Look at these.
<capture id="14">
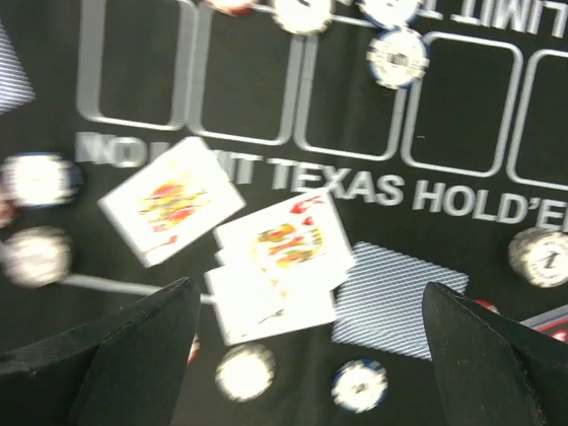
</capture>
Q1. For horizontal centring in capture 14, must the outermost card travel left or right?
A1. right

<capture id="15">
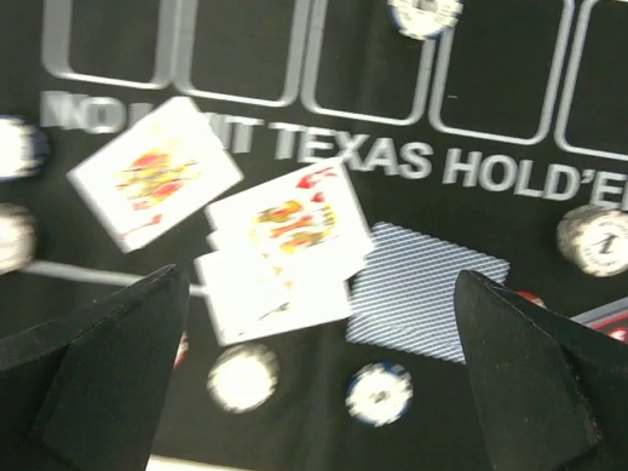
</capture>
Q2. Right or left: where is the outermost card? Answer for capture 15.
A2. left

